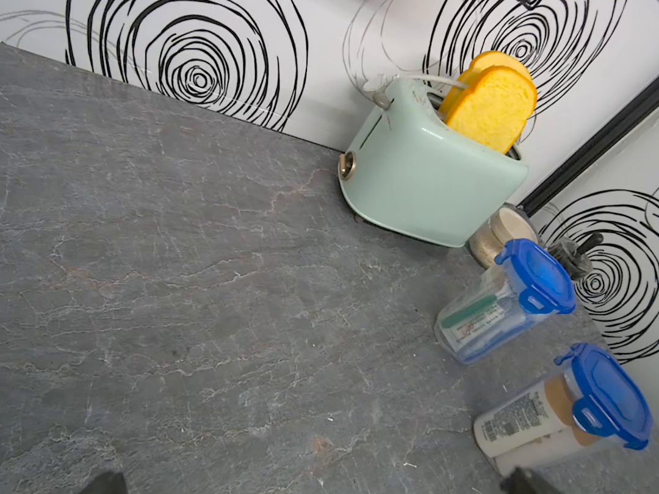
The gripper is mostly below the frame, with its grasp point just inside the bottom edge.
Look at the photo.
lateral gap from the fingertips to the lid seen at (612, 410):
Right: 25.8 cm
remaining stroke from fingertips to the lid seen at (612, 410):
19.4 cm
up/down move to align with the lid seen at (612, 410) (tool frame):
Down: 18.3 cm
